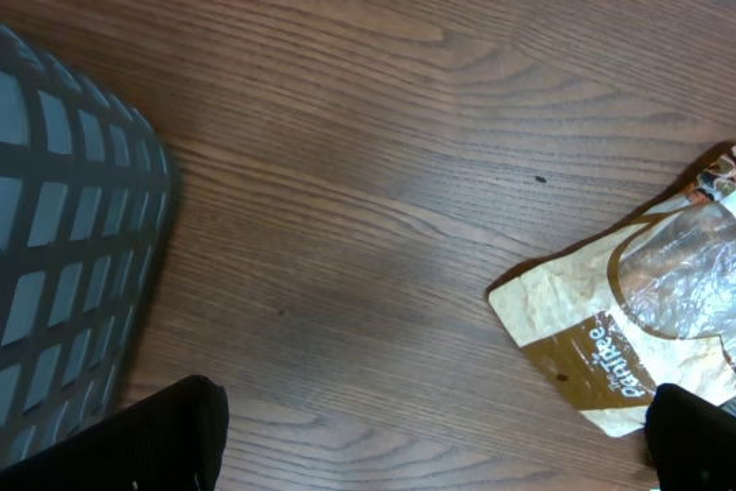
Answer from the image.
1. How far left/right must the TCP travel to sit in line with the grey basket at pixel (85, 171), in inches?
5.6 inches to the left
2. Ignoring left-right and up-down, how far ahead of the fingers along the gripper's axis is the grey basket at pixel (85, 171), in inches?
4.1 inches
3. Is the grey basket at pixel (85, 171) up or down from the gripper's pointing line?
up
